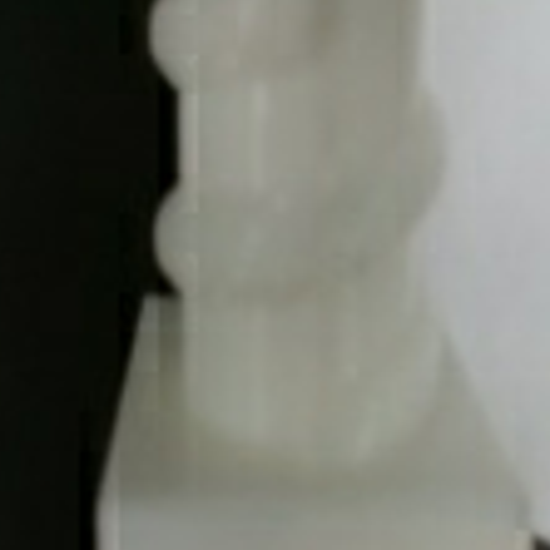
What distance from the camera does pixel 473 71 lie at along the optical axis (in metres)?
0.09

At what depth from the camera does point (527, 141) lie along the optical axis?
0.09 meters

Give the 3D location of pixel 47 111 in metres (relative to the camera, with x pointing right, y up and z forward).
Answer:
(-0.025, 0.010, 0.086)

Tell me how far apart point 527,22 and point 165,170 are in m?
0.04

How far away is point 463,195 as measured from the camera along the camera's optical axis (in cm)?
9.3

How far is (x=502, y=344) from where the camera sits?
9.5 cm

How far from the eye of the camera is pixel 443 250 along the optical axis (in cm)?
9.3

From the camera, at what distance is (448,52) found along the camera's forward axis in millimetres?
90

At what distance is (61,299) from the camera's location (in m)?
0.09

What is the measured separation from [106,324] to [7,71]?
0.02m

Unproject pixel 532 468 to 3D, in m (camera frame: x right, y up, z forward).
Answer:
(0.032, -0.014, 0.098)

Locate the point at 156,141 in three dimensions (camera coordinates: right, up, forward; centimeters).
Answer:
(-1.3, 0.8, 8.8)

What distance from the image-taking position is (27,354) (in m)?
0.09

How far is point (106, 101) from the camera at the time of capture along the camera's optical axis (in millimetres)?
86
